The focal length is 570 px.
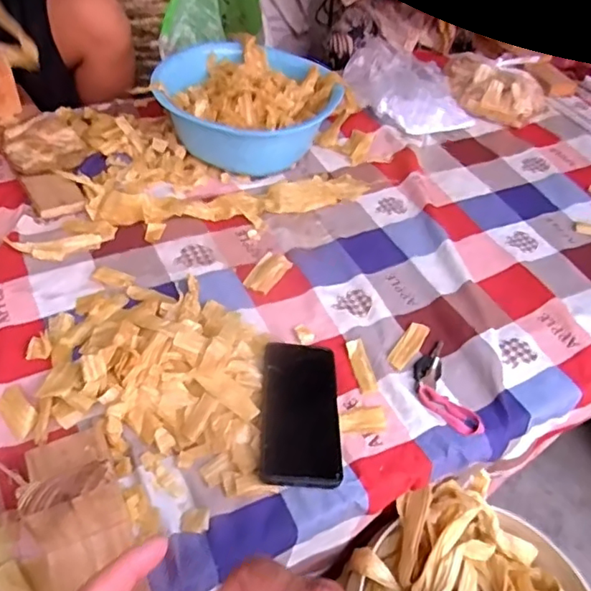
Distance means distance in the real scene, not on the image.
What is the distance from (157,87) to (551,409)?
0.65 metres

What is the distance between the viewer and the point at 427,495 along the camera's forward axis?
1.928 ft

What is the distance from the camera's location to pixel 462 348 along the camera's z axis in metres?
0.64

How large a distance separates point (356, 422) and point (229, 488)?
0.14 meters

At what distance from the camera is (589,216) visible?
82.4 cm

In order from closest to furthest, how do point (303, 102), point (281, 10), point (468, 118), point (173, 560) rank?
point (173, 560)
point (303, 102)
point (468, 118)
point (281, 10)

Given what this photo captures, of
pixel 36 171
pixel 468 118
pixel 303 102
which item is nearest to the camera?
pixel 36 171

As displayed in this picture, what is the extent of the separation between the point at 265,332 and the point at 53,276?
0.27 m

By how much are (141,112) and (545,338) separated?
0.72 m

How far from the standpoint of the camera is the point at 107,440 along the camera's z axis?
0.53 meters

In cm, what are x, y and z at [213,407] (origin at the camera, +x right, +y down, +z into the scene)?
(-8.1, 11.0, 55.6)

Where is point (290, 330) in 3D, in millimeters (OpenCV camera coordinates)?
(-5, 40, 647)

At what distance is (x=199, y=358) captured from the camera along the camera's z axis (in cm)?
58.2

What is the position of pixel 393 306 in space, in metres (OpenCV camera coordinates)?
(0.120, 0.014, 0.691)

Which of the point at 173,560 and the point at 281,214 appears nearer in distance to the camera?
the point at 173,560

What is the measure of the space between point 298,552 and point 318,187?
0.49 metres

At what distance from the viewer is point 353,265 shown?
72.7cm

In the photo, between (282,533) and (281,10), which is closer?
(282,533)

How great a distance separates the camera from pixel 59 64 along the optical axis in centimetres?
108.9

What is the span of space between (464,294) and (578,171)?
37.6 cm

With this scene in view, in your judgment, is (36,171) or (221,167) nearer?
(36,171)

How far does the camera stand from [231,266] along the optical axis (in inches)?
28.18

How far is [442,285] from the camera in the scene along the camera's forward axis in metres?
0.71
